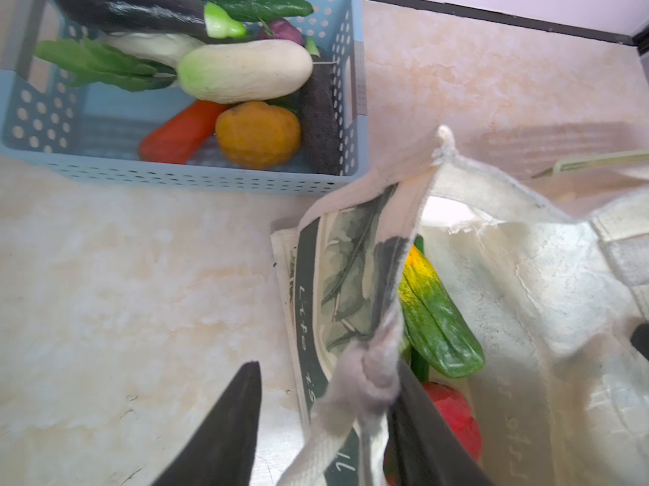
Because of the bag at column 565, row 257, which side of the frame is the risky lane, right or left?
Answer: right
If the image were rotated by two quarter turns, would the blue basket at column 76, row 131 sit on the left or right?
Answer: right
